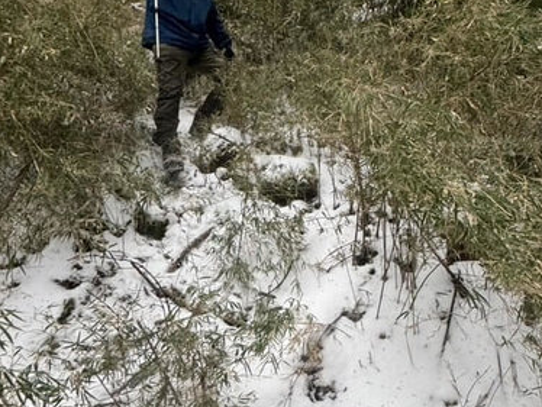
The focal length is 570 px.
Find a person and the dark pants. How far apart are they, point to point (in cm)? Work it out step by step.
Person: pixel (177, 7), depth ≈ 326.6 cm
Dark pants: pixel (176, 84), depth ≈ 319.9 cm
Difference in the image plane ≈ 46.0 cm
Depth difference = 326.6 - 319.9 = 6.7 cm
Total distance = √(difference in the image plane² + depth difference²) = √(46.0² + 6.7²) = 46.5 cm
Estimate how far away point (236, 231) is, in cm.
277.6
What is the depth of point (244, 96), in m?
3.39
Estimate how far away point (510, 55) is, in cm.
229.7
